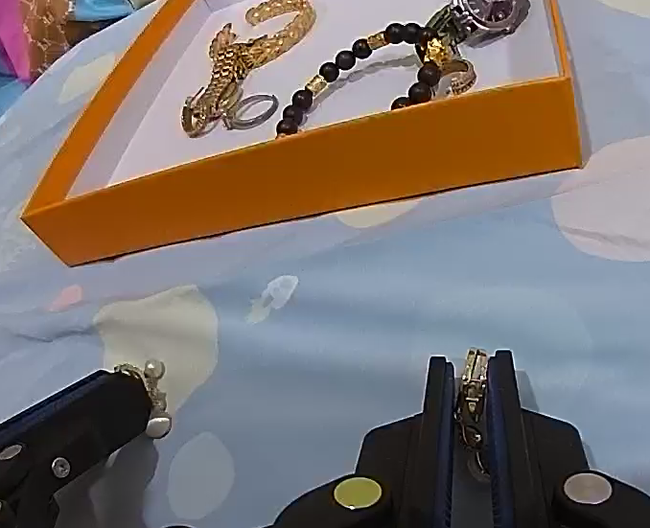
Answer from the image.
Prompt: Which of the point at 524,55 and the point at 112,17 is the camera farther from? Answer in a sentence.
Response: Between the point at 524,55 and the point at 112,17, the one lying at greater depth is the point at 112,17.

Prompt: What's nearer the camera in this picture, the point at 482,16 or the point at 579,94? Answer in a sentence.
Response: Of the point at 482,16 and the point at 579,94, the shallower in depth is the point at 579,94.

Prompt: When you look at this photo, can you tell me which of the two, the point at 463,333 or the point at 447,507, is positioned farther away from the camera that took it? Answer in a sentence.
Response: Between the point at 463,333 and the point at 447,507, the greater distance from the camera belongs to the point at 463,333.

